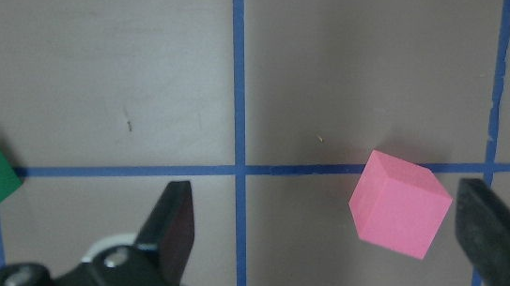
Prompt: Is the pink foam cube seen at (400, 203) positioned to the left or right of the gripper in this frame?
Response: Looks like right.

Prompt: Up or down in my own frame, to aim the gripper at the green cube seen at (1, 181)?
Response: In the end effector's frame, the vertical direction toward the green cube seen at (1, 181) is down.

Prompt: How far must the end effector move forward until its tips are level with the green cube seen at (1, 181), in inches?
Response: About 8.4 in, forward only.

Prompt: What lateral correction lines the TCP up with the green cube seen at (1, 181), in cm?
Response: Best guess: 27.7 cm to the left.

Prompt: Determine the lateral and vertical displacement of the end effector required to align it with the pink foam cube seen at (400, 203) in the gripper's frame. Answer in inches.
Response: Move 2.9 in to the right and 3.9 in down.

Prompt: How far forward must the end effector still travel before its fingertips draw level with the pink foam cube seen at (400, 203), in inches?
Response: Estimated 7.4 in.

